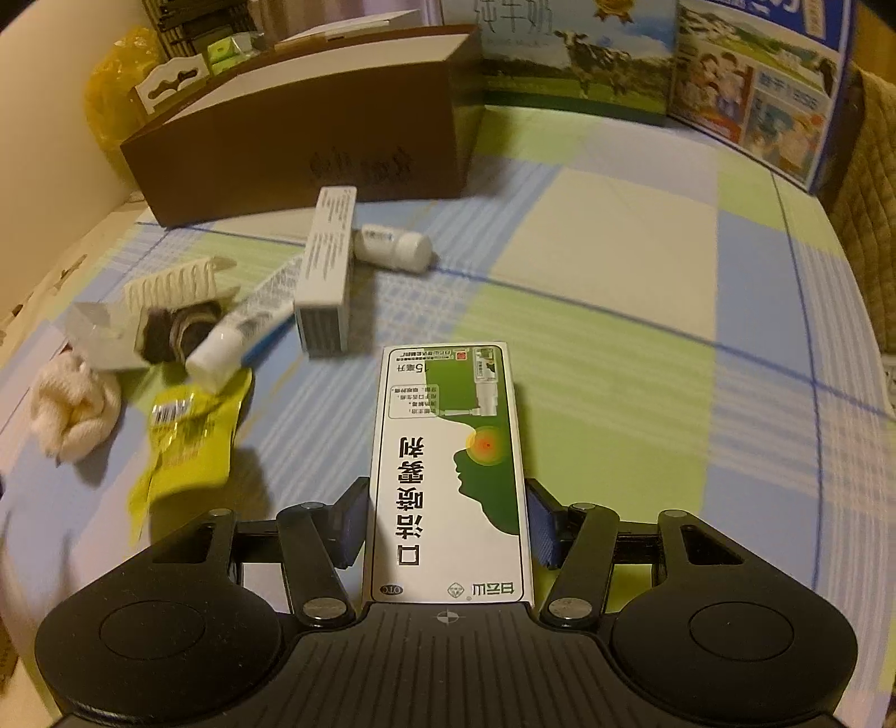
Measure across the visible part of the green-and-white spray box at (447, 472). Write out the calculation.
Physical span ≈ 4.8 cm
Edge pixels: (371, 474), (522, 472)
Span in the image = √((522 - 371)² + (474 - 472)²) = 151 px
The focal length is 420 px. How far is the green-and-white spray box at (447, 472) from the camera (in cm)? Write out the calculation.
Depth = focal length · physical span / span in the image = 420 · 4.8 / 151 = 13.4 cm
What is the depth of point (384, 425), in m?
0.14
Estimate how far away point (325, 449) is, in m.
0.20
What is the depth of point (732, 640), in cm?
4.2
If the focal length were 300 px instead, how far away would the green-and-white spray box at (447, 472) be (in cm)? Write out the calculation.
Depth = focal length · physical span / span in the image = 300 · 4.8 / 151 = 9.5 cm
